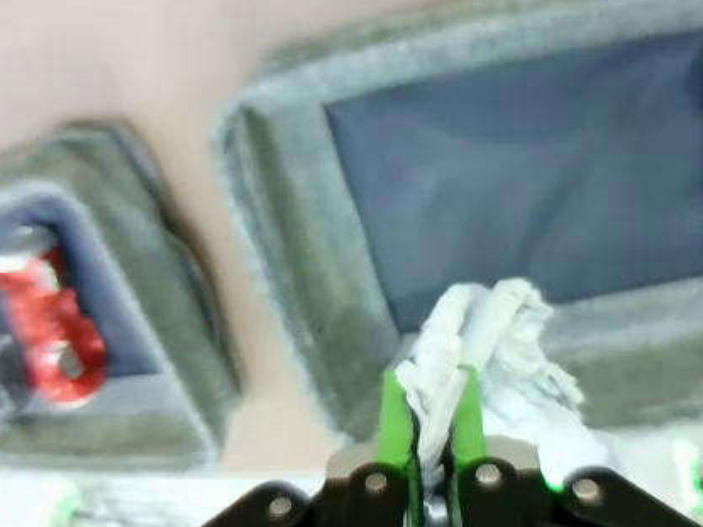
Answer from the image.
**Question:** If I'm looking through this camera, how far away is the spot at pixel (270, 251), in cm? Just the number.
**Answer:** 31.2

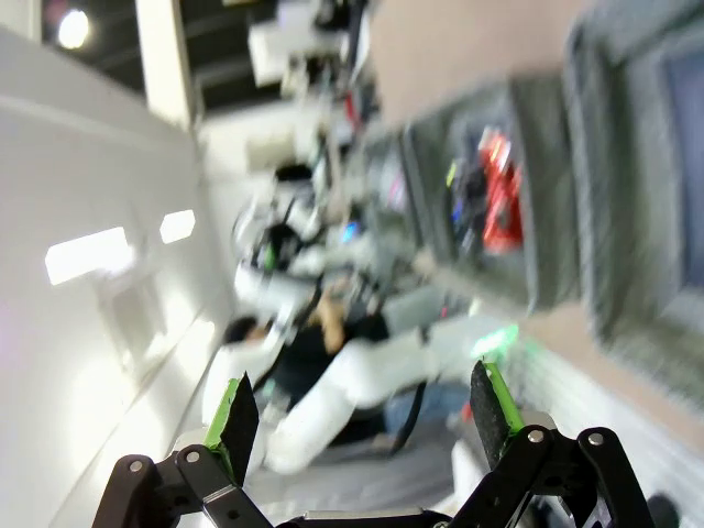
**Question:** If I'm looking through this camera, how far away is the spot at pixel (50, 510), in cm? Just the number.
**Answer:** 136.3

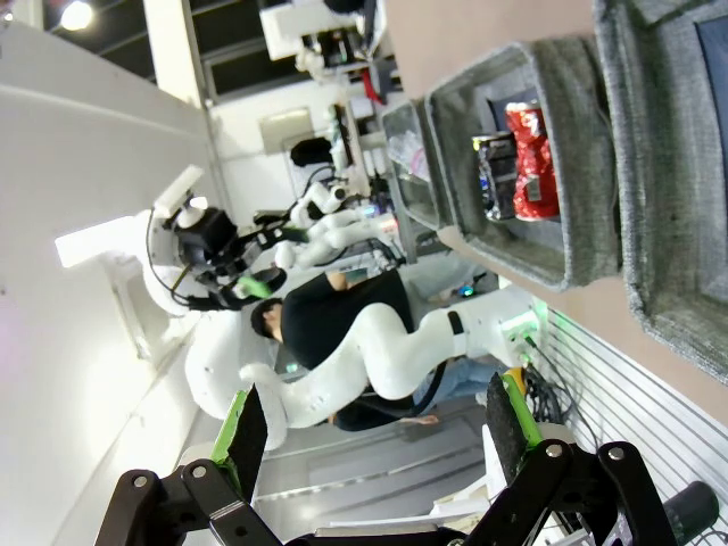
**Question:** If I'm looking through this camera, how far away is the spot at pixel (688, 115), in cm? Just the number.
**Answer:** 19.7

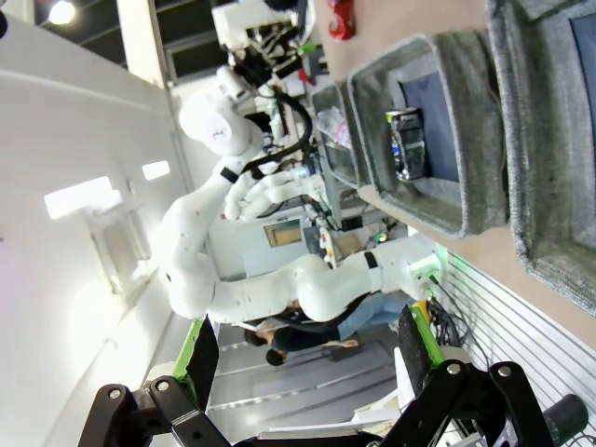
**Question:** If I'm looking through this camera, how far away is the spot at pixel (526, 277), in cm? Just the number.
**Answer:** 32.9

